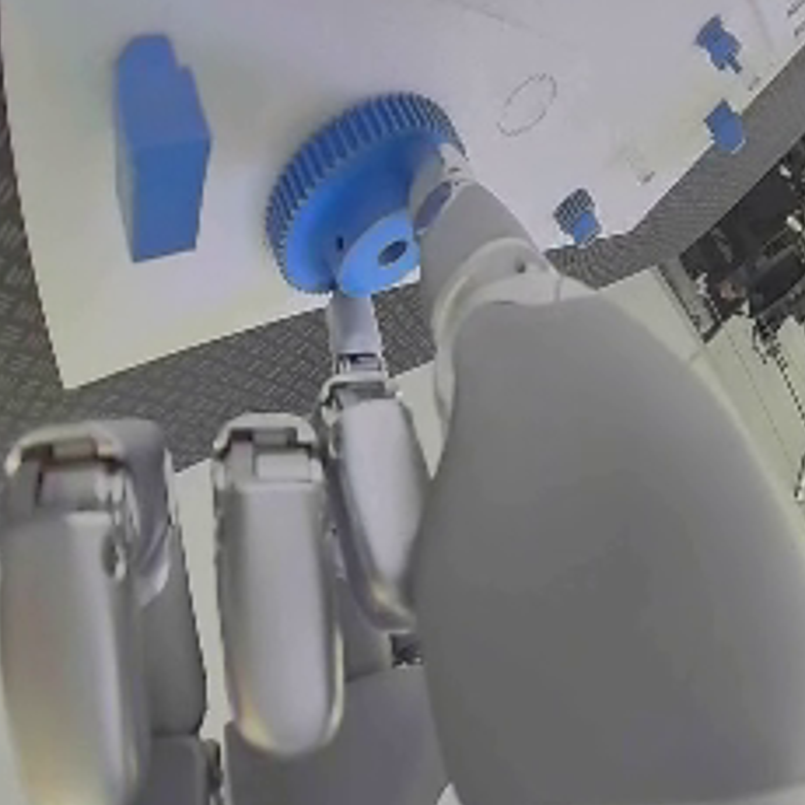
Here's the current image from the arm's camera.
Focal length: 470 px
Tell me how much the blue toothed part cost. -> Can't tell from the photo.
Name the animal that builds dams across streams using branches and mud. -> The beaver builds dams from branches and mud.
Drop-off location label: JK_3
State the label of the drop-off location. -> JK_3
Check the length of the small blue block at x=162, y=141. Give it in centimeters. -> 3 centimetres
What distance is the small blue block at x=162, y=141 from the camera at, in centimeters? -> 6 centimetres
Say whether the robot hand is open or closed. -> The hand is partly closed, with its thumb and a finger pinching something.
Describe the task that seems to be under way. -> The robot hand seems to be picking up or placing a blue gear on a white surface.
